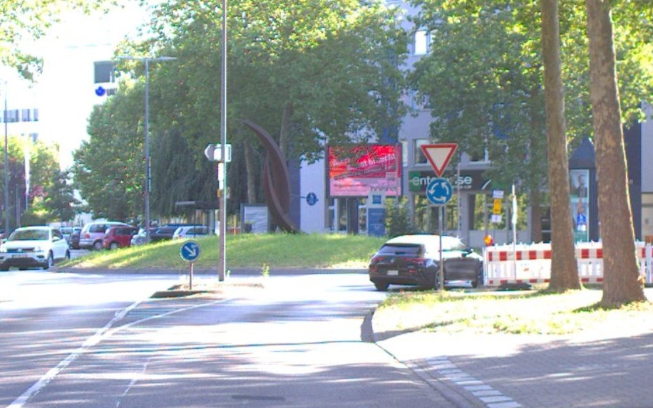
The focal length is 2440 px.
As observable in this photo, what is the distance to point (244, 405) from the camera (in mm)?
20864

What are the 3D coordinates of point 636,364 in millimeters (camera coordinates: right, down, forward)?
(3292, 1702, 26078)

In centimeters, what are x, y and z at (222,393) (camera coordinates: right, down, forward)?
(-94, 170, 2193)

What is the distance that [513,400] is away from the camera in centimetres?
2130

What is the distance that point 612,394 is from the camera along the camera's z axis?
21401mm

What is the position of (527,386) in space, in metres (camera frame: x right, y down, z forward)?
(1.89, 1.72, 23.06)

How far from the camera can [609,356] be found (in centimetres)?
2762

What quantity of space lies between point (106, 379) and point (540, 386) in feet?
13.8

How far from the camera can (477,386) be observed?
23.6m

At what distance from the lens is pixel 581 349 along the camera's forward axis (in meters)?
29.4

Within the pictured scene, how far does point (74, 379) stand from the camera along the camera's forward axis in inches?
929

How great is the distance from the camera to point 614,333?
106 ft

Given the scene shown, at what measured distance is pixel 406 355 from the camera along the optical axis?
1132 inches
